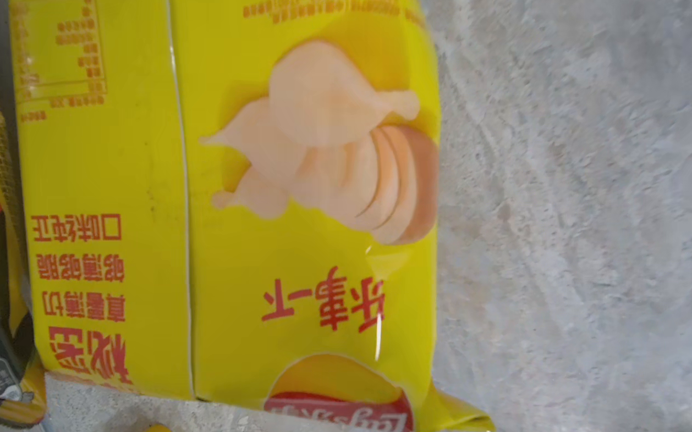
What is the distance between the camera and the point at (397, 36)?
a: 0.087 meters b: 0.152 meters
a
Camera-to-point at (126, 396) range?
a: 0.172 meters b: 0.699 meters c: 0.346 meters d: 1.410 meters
a
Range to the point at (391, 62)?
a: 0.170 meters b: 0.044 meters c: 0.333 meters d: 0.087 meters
d
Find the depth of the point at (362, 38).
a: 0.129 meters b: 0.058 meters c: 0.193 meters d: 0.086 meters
d
